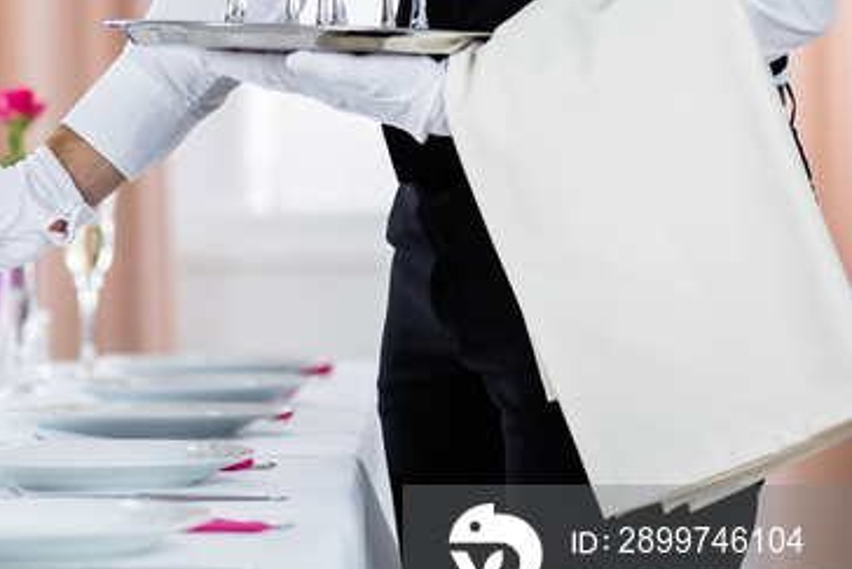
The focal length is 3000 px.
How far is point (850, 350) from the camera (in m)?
2.088
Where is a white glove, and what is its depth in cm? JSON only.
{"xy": [349, 83], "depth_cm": 227.9}
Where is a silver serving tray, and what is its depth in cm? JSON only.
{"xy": [291, 38], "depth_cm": 227.5}
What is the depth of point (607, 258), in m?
2.153
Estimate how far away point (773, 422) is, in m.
2.111
